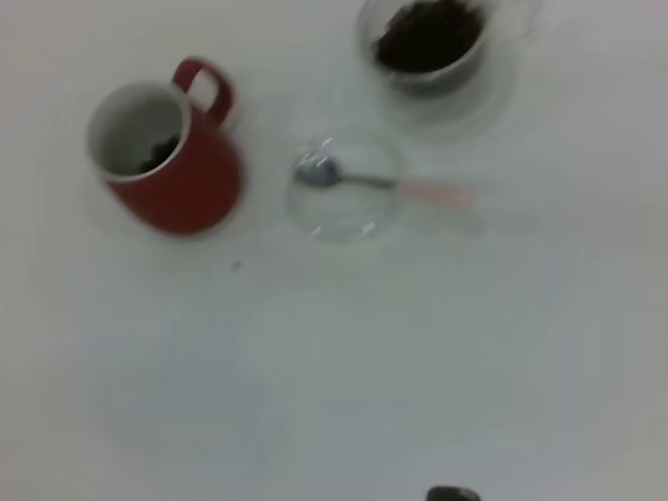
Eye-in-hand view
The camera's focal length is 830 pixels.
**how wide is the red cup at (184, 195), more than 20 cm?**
No

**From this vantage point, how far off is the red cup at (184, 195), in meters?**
0.565 m

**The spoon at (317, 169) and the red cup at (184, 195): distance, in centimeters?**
9.7 cm

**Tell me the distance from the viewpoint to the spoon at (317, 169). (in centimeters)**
59.0 cm

